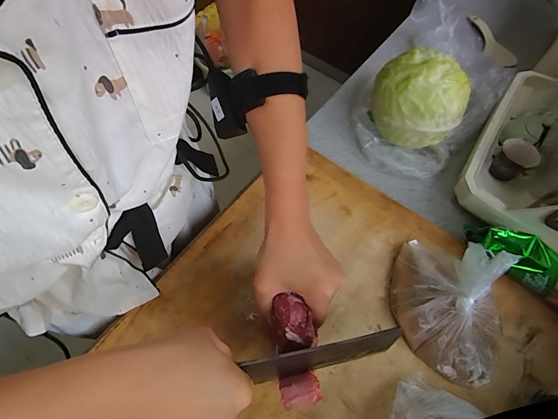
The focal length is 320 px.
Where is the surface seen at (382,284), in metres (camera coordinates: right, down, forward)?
(0.145, 0.105, 0.451)

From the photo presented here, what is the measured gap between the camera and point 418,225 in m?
0.49

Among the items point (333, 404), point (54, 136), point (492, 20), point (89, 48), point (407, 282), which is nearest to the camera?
point (54, 136)

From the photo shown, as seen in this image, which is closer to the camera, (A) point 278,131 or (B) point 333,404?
(A) point 278,131

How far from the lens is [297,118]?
1.053 ft

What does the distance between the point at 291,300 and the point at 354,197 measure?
9.35 inches

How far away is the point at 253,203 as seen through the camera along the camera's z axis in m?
0.50

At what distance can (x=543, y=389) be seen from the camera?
384mm

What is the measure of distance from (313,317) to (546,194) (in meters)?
0.42

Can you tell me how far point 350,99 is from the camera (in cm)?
63.8

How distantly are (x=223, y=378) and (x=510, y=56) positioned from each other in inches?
33.83

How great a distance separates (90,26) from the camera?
0.621 feet

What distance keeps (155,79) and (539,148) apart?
0.56m

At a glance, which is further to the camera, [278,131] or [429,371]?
[429,371]

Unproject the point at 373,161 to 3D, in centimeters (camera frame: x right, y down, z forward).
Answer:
(16.8, -8.5, 56.9)

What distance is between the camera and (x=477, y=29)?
2.475 ft

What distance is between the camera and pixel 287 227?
0.32 metres

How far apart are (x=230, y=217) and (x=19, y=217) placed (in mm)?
304

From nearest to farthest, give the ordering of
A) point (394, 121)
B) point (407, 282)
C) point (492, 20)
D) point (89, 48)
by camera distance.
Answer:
point (89, 48), point (407, 282), point (394, 121), point (492, 20)

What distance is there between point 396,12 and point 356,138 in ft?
3.19

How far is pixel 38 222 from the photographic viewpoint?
0.662 ft

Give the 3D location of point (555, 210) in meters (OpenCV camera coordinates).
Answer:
(0.363, 0.002, 0.419)

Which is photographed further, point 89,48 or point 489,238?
point 489,238
